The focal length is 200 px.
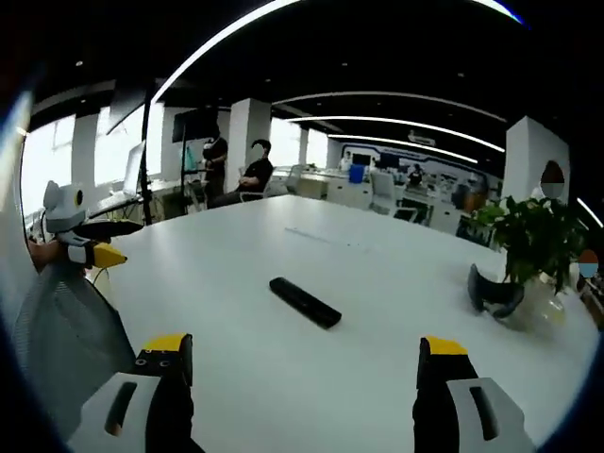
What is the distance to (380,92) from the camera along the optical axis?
2.442 meters

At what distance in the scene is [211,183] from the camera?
221.8 centimetres

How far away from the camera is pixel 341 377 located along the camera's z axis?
0.203 meters

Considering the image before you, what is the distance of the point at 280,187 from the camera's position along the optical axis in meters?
2.900

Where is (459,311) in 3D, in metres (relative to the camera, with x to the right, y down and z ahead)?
(0.330, 0.147, 0.308)

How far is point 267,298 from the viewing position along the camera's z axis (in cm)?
34.2

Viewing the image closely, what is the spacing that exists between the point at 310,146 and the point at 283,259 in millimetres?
5348

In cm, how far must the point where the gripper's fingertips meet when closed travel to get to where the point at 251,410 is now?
14.3

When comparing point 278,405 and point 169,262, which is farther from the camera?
point 169,262

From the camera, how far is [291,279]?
1.329 feet

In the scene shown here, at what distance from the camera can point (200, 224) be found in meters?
0.677

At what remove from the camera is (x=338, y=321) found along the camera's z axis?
11.52 inches

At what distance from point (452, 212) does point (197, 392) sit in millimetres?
2678

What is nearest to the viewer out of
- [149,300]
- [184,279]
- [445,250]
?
[149,300]

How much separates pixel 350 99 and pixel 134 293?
4203 mm

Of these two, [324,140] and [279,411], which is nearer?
[279,411]

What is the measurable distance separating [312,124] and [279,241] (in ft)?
18.092

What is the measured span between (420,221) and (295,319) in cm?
251.7

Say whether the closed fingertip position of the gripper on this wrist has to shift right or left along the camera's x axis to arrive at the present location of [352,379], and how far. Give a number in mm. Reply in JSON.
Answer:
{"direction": "right", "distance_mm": 50}

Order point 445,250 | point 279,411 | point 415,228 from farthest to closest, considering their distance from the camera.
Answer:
point 415,228
point 445,250
point 279,411

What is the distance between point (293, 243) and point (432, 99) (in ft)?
11.286

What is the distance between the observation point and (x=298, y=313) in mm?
313

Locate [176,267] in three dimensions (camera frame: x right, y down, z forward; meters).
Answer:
(-0.292, 0.058, 0.395)

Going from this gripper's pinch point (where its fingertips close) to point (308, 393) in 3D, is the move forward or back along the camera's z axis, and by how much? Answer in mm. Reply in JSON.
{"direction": "forward", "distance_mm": 54}

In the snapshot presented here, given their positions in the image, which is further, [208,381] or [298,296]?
[298,296]

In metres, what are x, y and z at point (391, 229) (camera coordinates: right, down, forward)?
(0.376, -0.054, 0.794)

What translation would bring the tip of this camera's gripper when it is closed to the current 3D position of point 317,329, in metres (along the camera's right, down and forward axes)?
(0.011, 0.077, 0.154)
